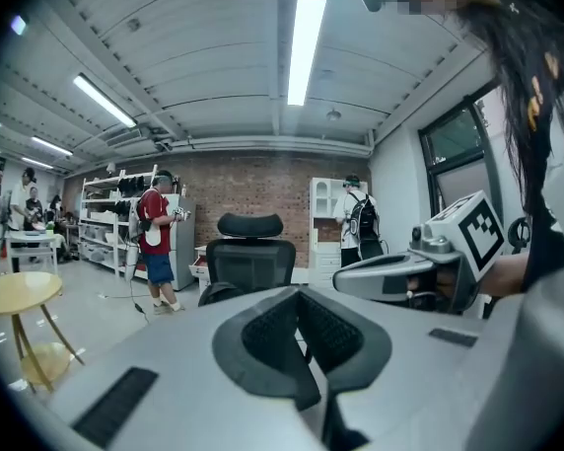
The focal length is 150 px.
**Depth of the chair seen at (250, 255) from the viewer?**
0.87m.

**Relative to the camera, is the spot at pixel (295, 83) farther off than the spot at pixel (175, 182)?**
No.

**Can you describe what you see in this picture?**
It is a wide-angle view over a gripper into a bright room with a brick wall, shelves, chairs, a yellow stool and several people, some wearing gear on their backs.

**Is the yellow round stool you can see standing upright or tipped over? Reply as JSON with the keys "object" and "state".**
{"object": "yellow round stool", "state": "upright"}

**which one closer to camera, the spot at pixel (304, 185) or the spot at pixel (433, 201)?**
The spot at pixel (433, 201).

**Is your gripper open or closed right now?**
Your gripper looks closed, with its fingertips together.

